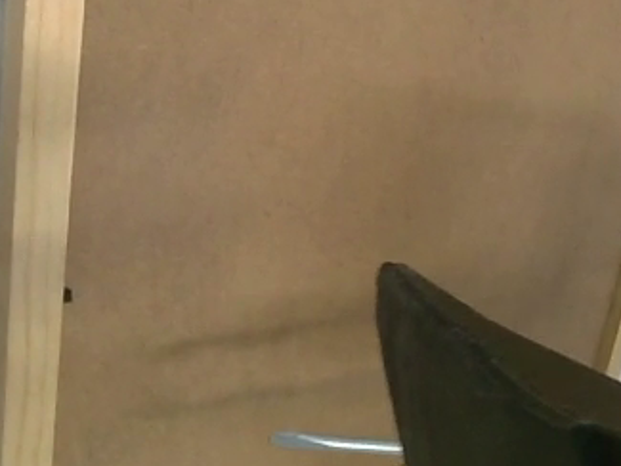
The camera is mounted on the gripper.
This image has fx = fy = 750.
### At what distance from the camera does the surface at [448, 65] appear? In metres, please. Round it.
0.28 m

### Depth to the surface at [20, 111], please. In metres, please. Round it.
0.17 m

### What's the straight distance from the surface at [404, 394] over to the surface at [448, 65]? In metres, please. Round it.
0.17 m

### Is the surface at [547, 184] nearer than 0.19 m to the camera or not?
No

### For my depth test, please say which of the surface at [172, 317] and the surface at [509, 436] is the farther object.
The surface at [172, 317]

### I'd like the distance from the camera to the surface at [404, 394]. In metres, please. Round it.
0.14 m

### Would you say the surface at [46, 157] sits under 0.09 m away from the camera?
No

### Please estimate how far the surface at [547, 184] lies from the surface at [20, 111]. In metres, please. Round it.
0.24 m

